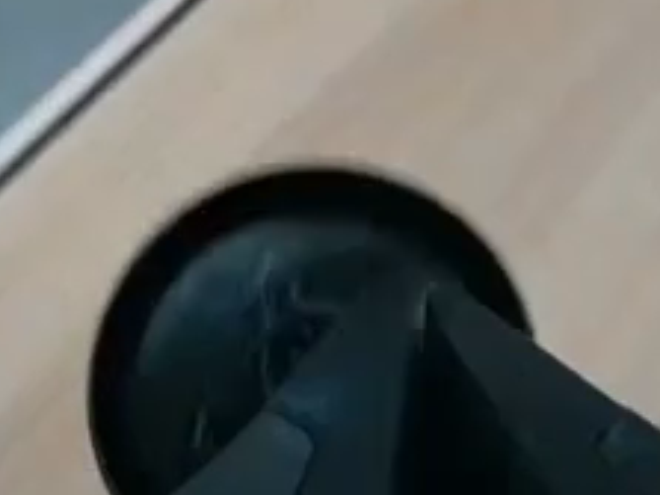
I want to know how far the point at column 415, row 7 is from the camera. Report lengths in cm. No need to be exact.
32 cm.
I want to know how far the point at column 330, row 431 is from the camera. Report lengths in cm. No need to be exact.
7 cm.
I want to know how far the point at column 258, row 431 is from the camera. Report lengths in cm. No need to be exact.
7 cm.
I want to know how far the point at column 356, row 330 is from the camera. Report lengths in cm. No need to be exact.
9 cm.
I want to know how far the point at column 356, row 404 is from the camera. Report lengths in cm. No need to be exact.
8 cm.
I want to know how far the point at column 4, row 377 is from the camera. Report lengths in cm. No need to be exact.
28 cm.
